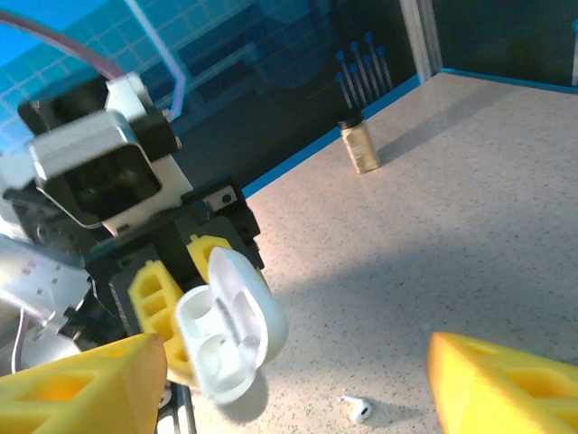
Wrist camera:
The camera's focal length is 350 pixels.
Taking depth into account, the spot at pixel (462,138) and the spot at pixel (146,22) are 568 mm apart.
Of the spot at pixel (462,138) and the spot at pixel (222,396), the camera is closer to the spot at pixel (222,396).
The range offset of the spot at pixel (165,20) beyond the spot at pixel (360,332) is 200 mm.
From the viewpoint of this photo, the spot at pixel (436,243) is 450 mm away.
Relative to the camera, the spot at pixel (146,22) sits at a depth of 599 mm.
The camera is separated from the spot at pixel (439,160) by 564 mm.
